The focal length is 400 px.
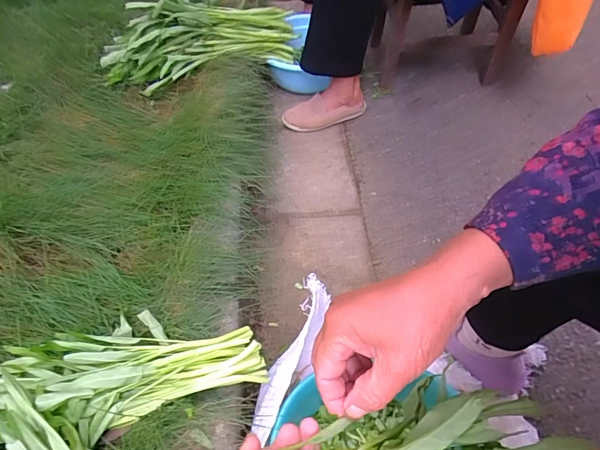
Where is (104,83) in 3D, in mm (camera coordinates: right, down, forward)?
(-541, -390, 1090)

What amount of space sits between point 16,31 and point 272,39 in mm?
870

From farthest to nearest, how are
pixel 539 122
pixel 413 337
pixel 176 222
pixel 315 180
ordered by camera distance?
pixel 539 122
pixel 315 180
pixel 176 222
pixel 413 337

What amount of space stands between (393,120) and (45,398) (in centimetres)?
100.3

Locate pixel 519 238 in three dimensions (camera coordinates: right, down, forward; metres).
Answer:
(0.137, 0.009, 0.263)

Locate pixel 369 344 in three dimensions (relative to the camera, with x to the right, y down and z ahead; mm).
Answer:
(44, 77, 262)

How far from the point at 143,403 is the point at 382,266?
52.1 cm

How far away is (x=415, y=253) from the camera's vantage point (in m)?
0.85

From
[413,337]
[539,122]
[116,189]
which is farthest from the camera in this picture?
[539,122]

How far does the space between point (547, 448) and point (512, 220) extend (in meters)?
0.21

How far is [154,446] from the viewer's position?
45.8cm

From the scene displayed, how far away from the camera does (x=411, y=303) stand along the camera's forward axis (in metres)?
0.26

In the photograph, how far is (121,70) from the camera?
3.660ft

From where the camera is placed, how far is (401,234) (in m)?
0.88

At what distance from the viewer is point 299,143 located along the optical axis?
1080mm

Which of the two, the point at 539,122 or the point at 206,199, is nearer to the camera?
the point at 206,199

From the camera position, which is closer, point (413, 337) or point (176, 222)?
point (413, 337)

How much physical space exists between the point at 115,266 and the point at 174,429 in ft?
1.08

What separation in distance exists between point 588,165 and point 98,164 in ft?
2.98

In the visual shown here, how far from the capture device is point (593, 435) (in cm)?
62.8

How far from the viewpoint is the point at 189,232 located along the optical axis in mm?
673

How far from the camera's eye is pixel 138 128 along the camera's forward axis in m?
0.98
